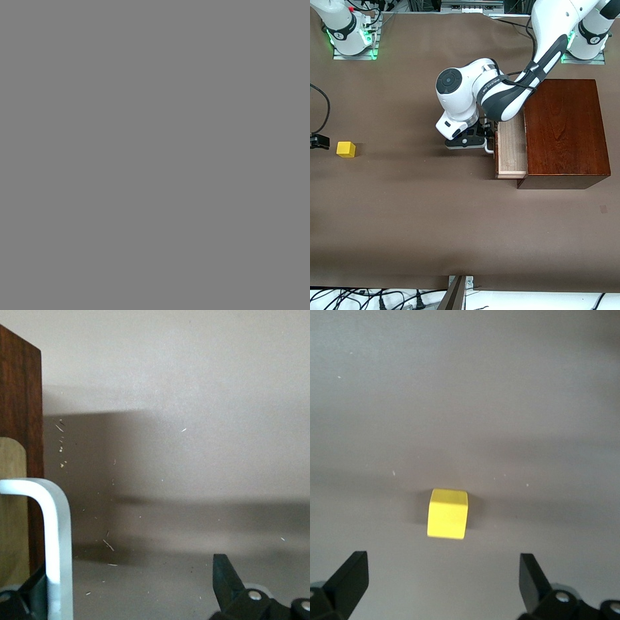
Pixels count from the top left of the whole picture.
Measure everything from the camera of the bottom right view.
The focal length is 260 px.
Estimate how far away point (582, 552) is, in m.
0.405
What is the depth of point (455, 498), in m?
0.351
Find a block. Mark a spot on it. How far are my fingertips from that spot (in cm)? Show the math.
Where the fingertips would meet: pixel (446, 559), depth: about 16.4 cm
Block: pixel (447, 514), depth: about 33.3 cm
Forward = object depth - fingertip depth = 33.3 - 16.4 = 16.9 cm
Right of the fingertips: about -1.0 cm
Down from the fingertips: about 0.4 cm
Straight-line distance = sqrt(forward^2 + right^2 + down^2) = sqrt(16.9^2 + (-1.0)^2 + 0.4^2) = 16.9 cm
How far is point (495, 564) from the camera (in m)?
0.413
